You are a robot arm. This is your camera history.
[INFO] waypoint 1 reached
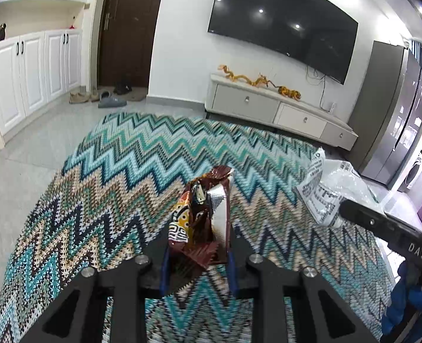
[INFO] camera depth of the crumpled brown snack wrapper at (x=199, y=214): 4.2 inches
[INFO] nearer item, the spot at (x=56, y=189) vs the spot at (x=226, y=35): The spot at (x=56, y=189)
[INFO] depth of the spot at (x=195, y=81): 63.8 inches
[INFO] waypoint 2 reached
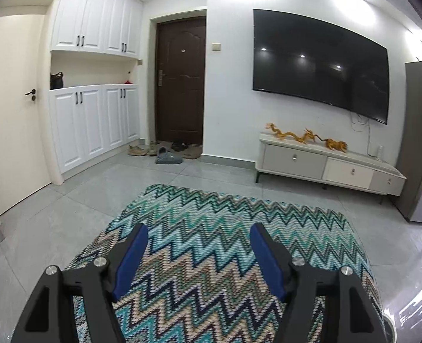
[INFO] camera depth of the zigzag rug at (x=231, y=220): 15.5 inches
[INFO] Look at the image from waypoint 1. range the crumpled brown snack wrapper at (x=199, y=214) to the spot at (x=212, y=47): 68.8 inches
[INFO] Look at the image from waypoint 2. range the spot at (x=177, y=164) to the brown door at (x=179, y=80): 51.0 inches
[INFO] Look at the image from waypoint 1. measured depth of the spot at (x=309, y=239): 8.6 inches
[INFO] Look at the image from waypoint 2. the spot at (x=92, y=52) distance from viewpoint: 53.5 inches
